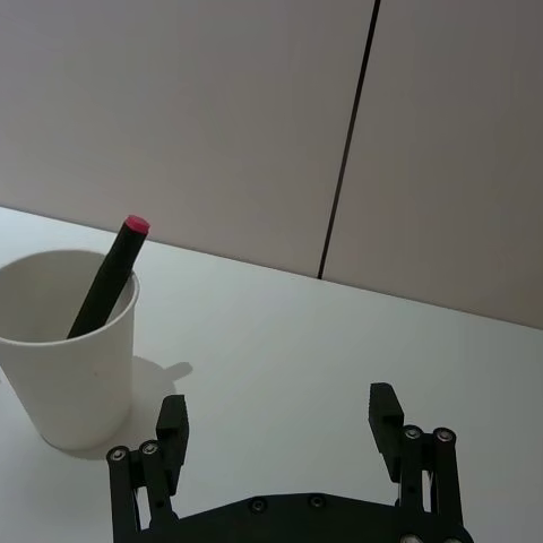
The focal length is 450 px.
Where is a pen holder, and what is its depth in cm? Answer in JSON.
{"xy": [70, 384], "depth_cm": 26.6}
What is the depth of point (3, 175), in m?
0.514
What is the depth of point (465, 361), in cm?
42.0
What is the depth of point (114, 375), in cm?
28.8
